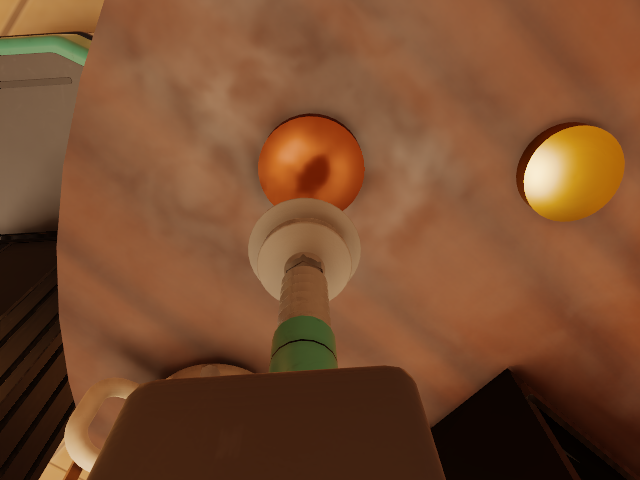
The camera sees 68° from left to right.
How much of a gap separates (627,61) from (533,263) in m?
0.116

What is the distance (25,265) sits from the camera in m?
0.724

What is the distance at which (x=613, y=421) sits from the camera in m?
0.331

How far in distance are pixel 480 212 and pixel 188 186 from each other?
0.542 feet

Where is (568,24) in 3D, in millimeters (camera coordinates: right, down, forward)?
(122, -105, 234)

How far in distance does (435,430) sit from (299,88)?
24.1 centimetres

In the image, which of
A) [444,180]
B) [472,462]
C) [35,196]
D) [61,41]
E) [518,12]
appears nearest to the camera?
[518,12]

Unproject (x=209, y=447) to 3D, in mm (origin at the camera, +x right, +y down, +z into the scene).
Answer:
(-10, 19, 43)

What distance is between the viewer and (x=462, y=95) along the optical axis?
0.246m

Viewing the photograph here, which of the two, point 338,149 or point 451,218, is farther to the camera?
point 451,218

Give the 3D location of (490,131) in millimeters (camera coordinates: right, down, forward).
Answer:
(91, -58, 253)

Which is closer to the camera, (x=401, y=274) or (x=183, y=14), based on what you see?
(x=183, y=14)

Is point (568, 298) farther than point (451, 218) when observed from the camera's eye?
Yes

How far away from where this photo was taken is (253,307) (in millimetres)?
296

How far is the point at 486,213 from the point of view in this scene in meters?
0.271

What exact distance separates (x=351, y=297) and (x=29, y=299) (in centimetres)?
52.3

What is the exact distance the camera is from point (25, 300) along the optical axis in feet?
2.049

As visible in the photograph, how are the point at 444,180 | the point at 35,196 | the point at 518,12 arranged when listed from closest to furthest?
1. the point at 518,12
2. the point at 444,180
3. the point at 35,196

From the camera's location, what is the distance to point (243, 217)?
273 mm

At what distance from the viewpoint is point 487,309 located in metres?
0.296

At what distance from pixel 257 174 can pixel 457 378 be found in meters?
0.188

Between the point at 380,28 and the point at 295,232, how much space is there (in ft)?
0.411

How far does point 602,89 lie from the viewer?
24.5 cm
